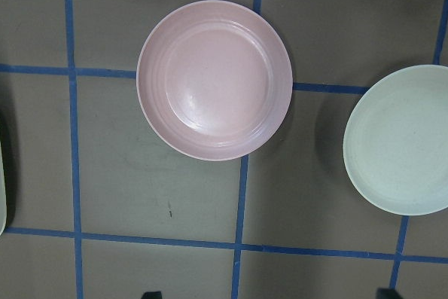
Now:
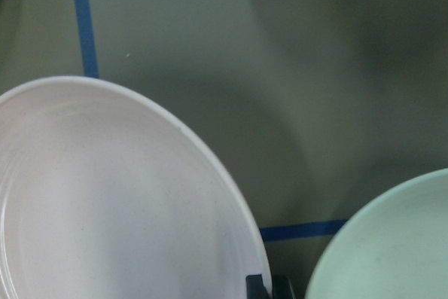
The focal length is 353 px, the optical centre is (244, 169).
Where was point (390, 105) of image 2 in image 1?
[401, 10]
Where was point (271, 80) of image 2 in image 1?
out of view
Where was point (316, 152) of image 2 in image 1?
[360, 28]
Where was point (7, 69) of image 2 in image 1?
out of view
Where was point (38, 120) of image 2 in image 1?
out of view
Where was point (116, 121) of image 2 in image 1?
out of view
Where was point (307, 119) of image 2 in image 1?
[360, 9]
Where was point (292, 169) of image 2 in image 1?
[346, 35]
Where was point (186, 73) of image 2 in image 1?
out of view
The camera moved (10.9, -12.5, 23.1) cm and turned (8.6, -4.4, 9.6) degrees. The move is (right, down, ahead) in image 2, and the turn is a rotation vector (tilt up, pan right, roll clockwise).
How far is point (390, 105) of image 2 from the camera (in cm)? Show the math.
In image 1: (401, 10)
Lens distortion: small
Corrected for the turn = (401, 10) rotated by (-8.6, 4.4, -9.6) degrees = (400, 41)
Disparity in y = 41 − 105 = -64 px
Pixels from centre = 41 − 169 = -128 px
Depth = (focal length × move down − pixels from centre × move ahead) ÷ disparity = (353 × (-12.5) − (-128) × 23.1) ÷ (-64) = (-4412.5 − (-2956.8)) ÷ (-64) = -1455.7 ÷ (-64) = 22.7 cm
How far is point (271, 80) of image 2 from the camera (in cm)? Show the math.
In image 1: out of view, so can't triangulate
Depth ≈ 22.0 cm
